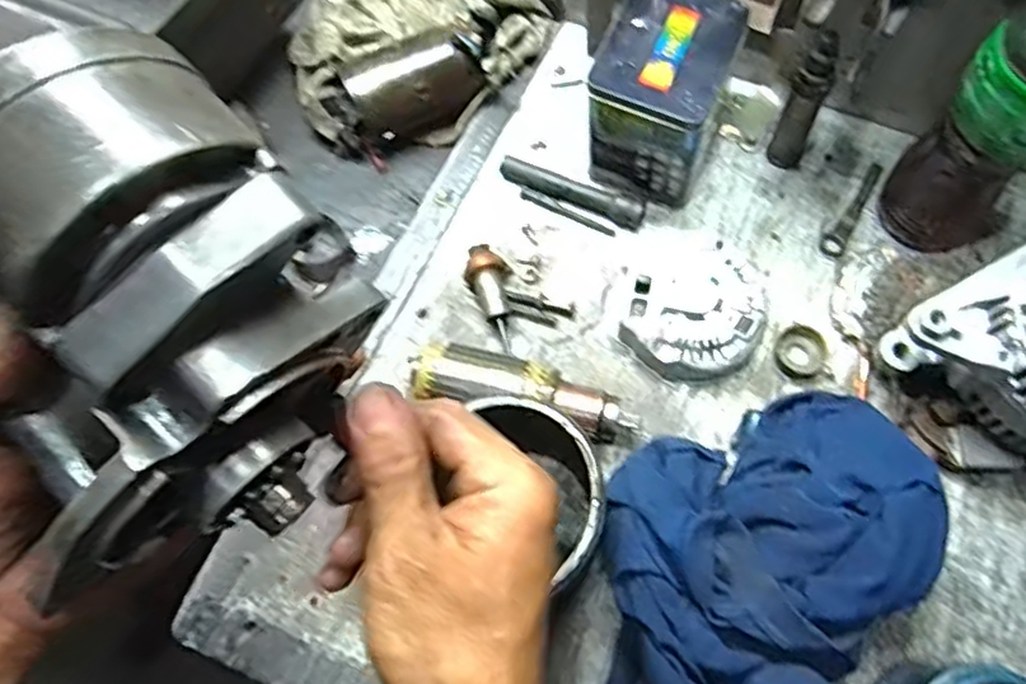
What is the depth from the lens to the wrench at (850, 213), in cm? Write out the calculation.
Opposite edges: (872, 162), (826, 256)
Physical size across the view ≈ 8.8 cm
Size in pixels = √((872 − 826)² + (256 − 162)²) = 105 px
Focal length ≈ 740 px
Depth = focal length × physical size ÷ size in pixels = 740 × 8.8 ÷ 105 = 62.0 cm
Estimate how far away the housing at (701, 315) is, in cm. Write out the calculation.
Opposite edges: (689, 232), (689, 383)
Physical size across the view ≈ 11.5 cm
Size in pixels = 383 − 232 = 151 px
Depth = focal length × physical size ÷ size in pixels = 740 × 11.5 ÷ 151 = 56.4 cm
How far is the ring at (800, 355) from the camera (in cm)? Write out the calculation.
Opposite edges: (800, 324), (800, 380)
Physical size across the view ≈ 4.3 cm
Size in pixels = 380 − 324 = 56 px
Depth = focal length × physical size ÷ size in pixels = 740 × 4.3 ÷ 56 = 56.8 cm
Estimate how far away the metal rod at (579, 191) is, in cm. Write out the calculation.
Opposite edges: (499, 167), (644, 218)
Physical size across the view ≈ 12.7 cm
Size in pixels = √((644 − 499)² + (218 − 167)²) = 154 px
Depth = focal length × physical size ÷ size in pixels = 740 × 12.7 ÷ 154 = 61.0 cm
